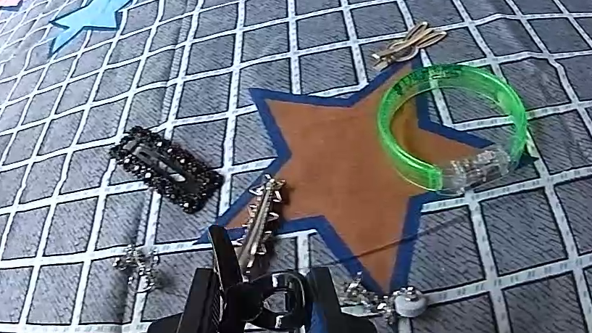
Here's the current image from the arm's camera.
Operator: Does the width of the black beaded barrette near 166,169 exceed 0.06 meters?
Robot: no
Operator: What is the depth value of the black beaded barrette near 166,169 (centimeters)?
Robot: roughly 24.8 centimeters
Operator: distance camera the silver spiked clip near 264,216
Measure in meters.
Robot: roughly 0.205 meters
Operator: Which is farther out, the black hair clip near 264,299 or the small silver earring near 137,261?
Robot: the small silver earring
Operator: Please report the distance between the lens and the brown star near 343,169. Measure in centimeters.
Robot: roughly 21.6 centimeters
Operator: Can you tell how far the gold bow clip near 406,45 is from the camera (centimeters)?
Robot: roughly 25.2 centimeters
